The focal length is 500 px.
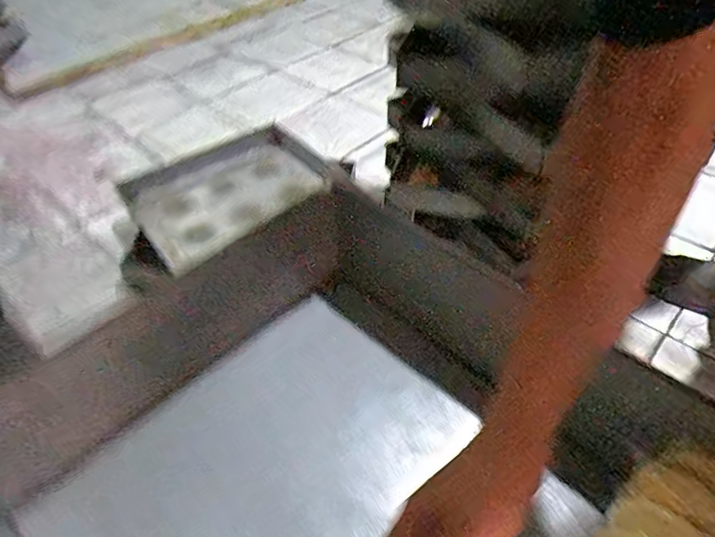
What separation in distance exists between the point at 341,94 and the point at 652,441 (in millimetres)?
1492

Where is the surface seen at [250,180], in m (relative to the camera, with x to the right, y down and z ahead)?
(-0.278, -0.228, 1.311)

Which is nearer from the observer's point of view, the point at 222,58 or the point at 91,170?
the point at 91,170

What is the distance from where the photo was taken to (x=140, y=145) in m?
1.579

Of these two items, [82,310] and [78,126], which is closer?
[82,310]

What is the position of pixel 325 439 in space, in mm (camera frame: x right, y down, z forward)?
(-41, 216, 638)

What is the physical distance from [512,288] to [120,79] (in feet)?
5.378

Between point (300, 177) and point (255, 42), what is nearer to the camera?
point (300, 177)

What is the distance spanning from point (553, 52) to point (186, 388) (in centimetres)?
67.7

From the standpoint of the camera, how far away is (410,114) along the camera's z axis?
3.010 ft

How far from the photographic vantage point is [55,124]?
1.701 meters

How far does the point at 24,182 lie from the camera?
1.350 meters

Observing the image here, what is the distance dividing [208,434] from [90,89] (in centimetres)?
161.8

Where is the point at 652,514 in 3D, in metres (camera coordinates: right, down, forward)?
(0.277, 0.231, 0.474)

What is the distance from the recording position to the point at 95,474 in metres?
0.563

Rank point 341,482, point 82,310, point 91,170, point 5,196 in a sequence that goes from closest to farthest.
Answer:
point 341,482 → point 82,310 → point 5,196 → point 91,170

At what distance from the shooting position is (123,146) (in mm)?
1530

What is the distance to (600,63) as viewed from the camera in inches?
27.73

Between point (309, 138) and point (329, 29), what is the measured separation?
2.758ft

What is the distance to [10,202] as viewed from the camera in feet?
4.416

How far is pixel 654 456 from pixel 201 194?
3.478 ft

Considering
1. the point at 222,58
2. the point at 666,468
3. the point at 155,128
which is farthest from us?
the point at 222,58

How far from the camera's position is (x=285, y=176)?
1.334 metres
